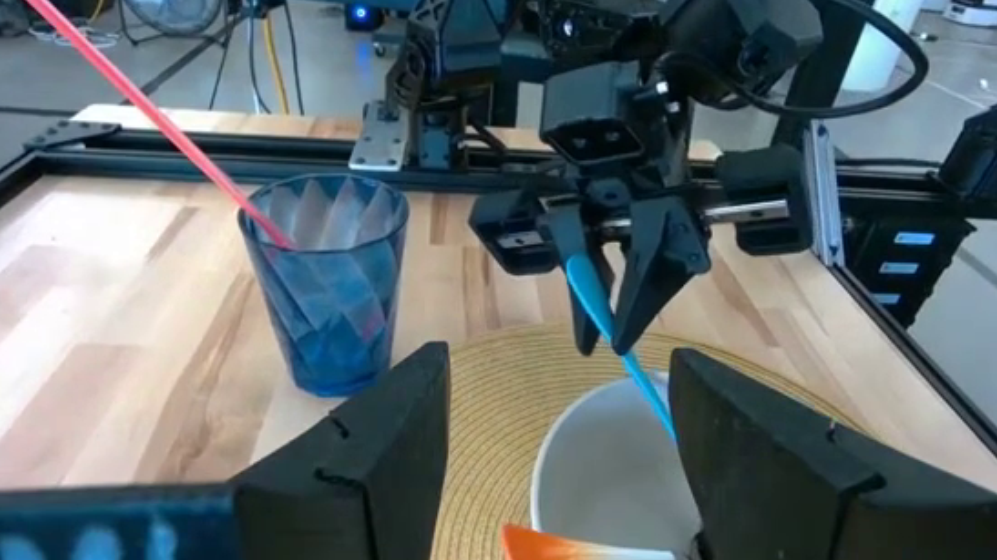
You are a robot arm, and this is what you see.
**To remove the straw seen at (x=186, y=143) from the shot by discarding one half, right or left, which half goes?**
left

**Pushing a blind up over this picture from the bottom, which disappears first: the straw or the cup?**
the cup

**If I add a logo on one half, which half makes it overlap the cup, right or left?**
left

**To centre the straw, which direction would be counterproductive to pan, left or right?**
right

**Where should a highlight box go to cover the cup, right or left?**
left

